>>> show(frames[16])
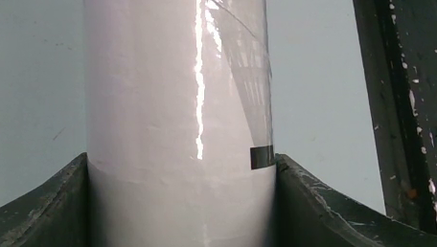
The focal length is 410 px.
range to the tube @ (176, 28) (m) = 0.11
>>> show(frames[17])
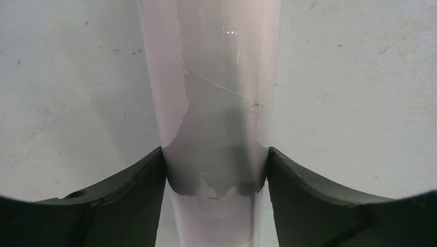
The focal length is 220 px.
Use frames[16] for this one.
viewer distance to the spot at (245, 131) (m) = 0.11
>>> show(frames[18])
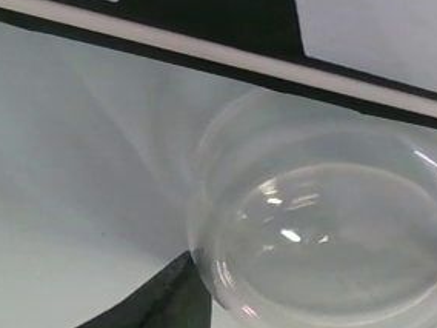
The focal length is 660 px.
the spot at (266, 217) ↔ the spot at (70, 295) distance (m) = 0.06
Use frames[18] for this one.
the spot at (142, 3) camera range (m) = 0.10
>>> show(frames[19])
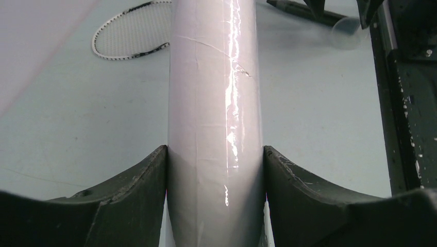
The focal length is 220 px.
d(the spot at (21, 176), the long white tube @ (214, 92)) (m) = 0.43
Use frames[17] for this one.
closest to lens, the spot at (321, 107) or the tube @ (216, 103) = tube @ (216, 103)
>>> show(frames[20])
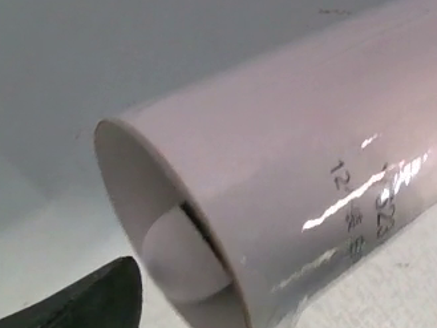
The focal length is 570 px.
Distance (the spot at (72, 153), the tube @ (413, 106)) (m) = 0.10
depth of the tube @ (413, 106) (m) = 0.14
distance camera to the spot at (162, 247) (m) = 0.14
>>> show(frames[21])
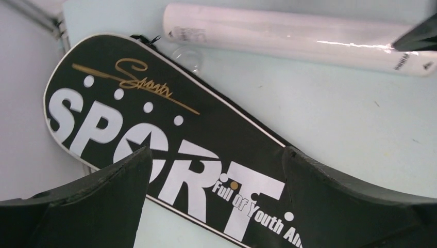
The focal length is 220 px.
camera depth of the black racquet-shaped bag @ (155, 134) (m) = 0.38
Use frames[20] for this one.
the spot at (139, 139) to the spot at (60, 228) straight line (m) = 0.07
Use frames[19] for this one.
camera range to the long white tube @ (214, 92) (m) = 0.12
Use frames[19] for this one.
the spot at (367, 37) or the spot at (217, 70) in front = spot at (217, 70)
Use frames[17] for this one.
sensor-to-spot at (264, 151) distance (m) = 0.13
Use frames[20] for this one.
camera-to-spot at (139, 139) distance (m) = 0.12
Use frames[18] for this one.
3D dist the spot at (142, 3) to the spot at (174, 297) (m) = 0.05
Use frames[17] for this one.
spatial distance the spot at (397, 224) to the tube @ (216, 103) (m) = 0.08
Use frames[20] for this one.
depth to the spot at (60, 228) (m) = 0.18
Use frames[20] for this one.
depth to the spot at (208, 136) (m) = 0.12
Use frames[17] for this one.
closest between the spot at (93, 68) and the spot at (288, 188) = spot at (288, 188)
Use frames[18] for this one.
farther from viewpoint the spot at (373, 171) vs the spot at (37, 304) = spot at (37, 304)
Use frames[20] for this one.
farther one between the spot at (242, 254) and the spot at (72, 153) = spot at (72, 153)
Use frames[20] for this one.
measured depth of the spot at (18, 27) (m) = 0.18
